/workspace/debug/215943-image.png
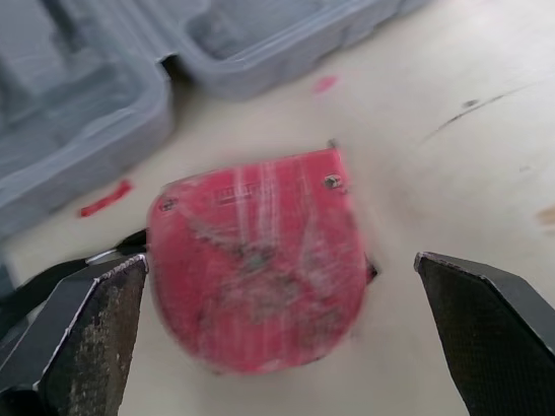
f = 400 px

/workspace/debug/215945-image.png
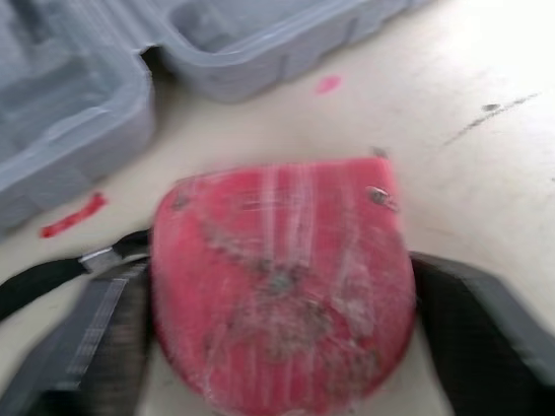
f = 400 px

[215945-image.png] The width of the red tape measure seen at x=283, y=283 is 6 cm.
